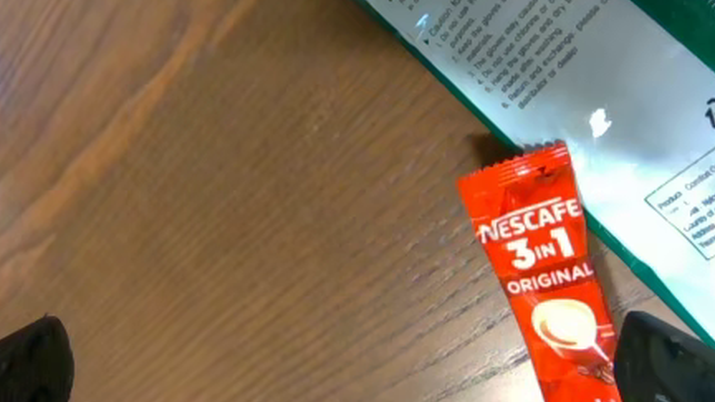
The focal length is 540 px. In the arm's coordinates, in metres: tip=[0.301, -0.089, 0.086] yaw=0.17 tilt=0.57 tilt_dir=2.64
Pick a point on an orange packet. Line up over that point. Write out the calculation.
Orange packet: at (522, 194)
Spot straight below the gripper: (466, 249)
Offset right in the picture ≈ 0.019 m
Offset up in the picture ≈ 0.022 m
Picture right, in the arm's axes = (cos(yaw), sin(yaw)) = (cos(0.17), sin(0.17)) = (0.986, 0.169)
Picture up, in the arm's axes = (-sin(yaw), cos(yaw)) = (-0.169, 0.986)
Move = offset right × picture right + offset up × picture up = 0.019 × (0.986, 0.169) + 0.022 × (-0.169, 0.986) = (0.015, 0.025) m
New position = tip + move = (0.301, -0.089) + (0.015, 0.025) = (0.316, -0.064) m
Distance to move = √(0.015² + 0.025²) = 0.029 m
Lined up before moving (within 0.02 m)? 0.029 ≥ 0.02, so no
